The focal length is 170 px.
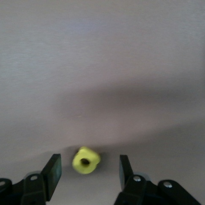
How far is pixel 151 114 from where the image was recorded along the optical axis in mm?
173

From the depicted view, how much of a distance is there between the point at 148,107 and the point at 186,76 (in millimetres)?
49

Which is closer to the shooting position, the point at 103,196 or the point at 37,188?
the point at 37,188

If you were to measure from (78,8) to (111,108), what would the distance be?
10.2 cm

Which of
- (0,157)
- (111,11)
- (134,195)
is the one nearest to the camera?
(134,195)

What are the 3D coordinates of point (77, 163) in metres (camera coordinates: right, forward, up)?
(-0.027, 0.174, -0.065)

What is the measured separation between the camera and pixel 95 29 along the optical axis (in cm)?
16.1

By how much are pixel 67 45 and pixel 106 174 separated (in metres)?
0.143

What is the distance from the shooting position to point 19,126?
0.174m

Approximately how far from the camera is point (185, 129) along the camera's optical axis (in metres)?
0.176

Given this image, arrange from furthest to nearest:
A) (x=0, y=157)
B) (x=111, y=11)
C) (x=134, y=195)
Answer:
(x=0, y=157) → (x=111, y=11) → (x=134, y=195)

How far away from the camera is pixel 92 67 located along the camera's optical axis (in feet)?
0.544

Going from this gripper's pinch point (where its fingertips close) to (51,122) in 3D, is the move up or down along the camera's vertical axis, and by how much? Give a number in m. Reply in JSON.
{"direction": "up", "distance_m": 0.040}

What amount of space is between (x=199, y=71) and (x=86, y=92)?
0.117m

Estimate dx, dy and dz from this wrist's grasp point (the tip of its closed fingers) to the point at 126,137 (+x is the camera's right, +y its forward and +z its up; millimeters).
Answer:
(37, 13, 23)

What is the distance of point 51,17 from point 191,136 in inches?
7.42

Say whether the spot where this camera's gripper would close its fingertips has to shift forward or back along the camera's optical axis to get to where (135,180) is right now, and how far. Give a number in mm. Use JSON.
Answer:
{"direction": "back", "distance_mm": 52}

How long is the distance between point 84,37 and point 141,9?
6.1 cm

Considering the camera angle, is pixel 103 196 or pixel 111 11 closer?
pixel 111 11

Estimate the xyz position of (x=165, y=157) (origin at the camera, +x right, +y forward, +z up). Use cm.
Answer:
(6.9, 18.0, -6.1)

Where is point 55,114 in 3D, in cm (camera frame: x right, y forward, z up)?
(-4.9, 17.3, -1.3)

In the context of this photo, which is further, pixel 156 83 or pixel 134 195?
pixel 156 83

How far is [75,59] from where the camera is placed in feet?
0.540

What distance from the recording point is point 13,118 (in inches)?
6.81

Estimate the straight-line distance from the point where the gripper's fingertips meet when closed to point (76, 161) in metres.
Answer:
0.019

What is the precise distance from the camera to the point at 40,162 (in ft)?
0.591

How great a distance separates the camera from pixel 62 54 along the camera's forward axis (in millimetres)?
164
